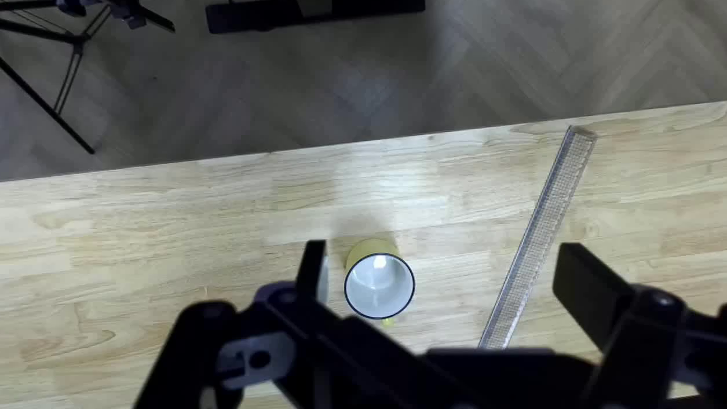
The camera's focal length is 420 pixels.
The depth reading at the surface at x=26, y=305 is 0.6 m.
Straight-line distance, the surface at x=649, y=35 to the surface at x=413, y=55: 0.7 m.
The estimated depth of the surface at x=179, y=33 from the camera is 1.2 m.
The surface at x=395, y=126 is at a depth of 1.3 m.
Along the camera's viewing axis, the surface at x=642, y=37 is 1.3 m out.
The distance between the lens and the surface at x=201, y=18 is 1.2 m.
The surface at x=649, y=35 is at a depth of 1.3 m.
